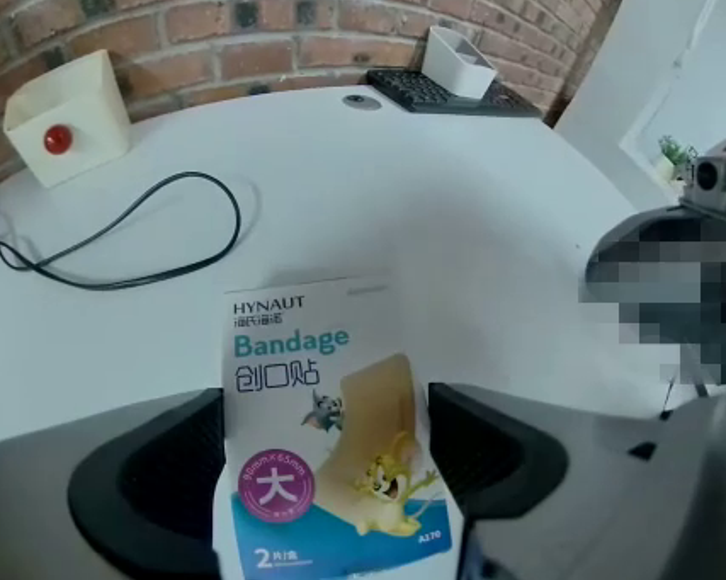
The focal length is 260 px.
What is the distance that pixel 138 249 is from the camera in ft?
0.488

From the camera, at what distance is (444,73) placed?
0.360 m

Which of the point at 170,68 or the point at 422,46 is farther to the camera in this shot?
the point at 422,46

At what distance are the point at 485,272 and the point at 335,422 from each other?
0.567 ft

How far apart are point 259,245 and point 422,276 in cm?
12.4

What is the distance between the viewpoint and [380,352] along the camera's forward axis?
111 millimetres

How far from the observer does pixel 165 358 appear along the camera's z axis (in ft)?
0.411

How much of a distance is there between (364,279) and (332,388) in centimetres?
5.0

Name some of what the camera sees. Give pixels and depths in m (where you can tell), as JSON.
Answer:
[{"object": "small cream box", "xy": [67, 116]}, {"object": "black cable", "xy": [143, 250]}, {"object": "bandage packet", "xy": [317, 417], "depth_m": 0.099}]

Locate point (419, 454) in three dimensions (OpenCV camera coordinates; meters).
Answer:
(0.025, 0.071, 0.103)

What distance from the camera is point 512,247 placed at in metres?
0.237

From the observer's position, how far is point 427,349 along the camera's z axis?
0.552ft

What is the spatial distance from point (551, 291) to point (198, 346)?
291mm

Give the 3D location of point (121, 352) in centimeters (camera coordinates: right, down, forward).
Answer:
(-14.6, 4.4, 11.7)

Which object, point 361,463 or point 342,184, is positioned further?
point 342,184

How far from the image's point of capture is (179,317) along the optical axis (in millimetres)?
138

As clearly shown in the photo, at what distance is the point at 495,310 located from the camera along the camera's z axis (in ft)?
0.644

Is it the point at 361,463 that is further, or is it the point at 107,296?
the point at 107,296
